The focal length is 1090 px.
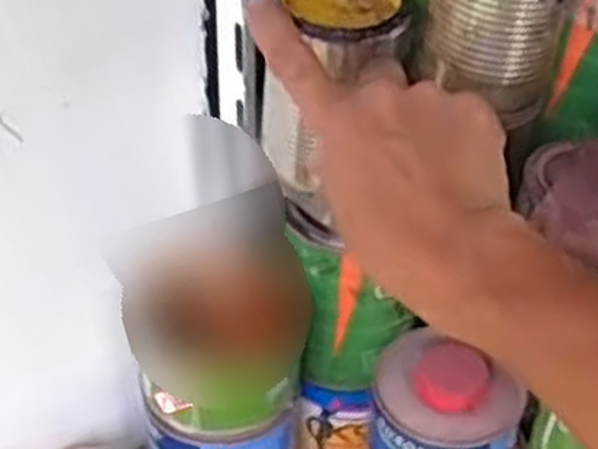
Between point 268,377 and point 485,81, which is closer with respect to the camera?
point 485,81

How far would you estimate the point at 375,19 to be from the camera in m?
0.57

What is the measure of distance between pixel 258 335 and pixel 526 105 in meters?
0.21

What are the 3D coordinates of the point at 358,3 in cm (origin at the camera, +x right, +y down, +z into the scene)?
(3.2, -11.6, 57.8)

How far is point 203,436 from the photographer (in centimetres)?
67.2

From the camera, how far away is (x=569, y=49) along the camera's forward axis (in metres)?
0.59

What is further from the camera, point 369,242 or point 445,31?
point 445,31

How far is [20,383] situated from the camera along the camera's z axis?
2.207 feet

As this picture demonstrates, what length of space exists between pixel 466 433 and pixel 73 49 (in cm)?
31.8

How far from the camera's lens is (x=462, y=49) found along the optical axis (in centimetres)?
55.7

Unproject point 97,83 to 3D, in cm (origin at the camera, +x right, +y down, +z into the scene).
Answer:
(-10.6, -7.5, 60.3)

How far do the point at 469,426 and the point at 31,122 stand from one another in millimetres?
309

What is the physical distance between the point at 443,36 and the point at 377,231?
0.14 m

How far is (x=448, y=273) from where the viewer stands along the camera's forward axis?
448 mm

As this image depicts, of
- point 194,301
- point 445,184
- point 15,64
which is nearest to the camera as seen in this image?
point 445,184

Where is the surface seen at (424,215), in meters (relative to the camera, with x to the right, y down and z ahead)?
(0.053, -0.004, 0.461)

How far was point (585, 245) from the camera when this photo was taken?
49.6cm

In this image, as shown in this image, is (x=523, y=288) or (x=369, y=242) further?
(x=369, y=242)

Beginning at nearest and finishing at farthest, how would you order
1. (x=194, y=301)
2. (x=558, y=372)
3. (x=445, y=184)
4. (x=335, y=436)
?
(x=558, y=372)
(x=445, y=184)
(x=194, y=301)
(x=335, y=436)

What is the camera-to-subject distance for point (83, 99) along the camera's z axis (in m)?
0.60

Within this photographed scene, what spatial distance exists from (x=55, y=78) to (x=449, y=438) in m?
0.31

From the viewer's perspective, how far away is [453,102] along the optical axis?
19.22 inches

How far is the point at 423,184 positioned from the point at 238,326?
0.22m
